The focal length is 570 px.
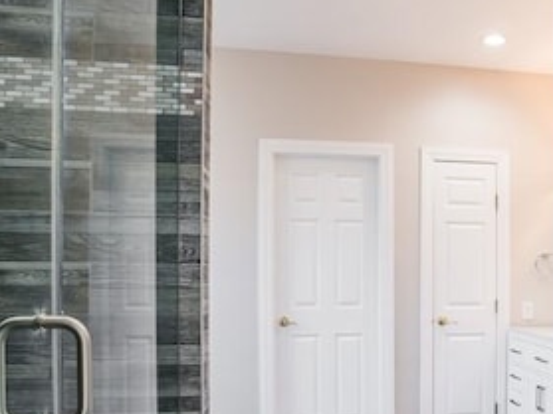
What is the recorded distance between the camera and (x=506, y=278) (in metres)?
3.81

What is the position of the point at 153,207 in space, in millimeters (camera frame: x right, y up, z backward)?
(-361, -12, -1947)

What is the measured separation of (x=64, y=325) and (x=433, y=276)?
9.64 feet

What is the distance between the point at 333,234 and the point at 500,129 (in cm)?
140

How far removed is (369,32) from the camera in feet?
12.0

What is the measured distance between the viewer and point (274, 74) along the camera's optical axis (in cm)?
406

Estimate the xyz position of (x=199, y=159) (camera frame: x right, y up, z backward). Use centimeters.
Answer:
(-22, 14, -196)

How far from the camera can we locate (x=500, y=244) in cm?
384

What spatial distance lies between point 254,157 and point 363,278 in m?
1.08

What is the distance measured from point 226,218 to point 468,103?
1.85m

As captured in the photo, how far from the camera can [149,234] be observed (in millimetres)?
1927

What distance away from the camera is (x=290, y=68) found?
4.06 metres

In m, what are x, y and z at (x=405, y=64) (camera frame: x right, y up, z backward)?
(0.91, 0.97, -4.03)

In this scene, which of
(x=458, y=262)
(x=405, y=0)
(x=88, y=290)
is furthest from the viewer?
(x=458, y=262)

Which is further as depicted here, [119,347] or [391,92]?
[391,92]

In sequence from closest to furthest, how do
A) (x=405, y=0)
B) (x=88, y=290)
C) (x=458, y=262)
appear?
(x=88, y=290), (x=405, y=0), (x=458, y=262)

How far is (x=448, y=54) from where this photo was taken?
3.83 meters

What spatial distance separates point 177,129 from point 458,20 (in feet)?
6.89

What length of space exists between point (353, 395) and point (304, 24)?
2395mm

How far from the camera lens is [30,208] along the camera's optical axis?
5.77 feet

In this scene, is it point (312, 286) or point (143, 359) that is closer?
point (143, 359)

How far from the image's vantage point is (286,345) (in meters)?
3.90

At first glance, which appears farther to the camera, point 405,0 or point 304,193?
point 304,193
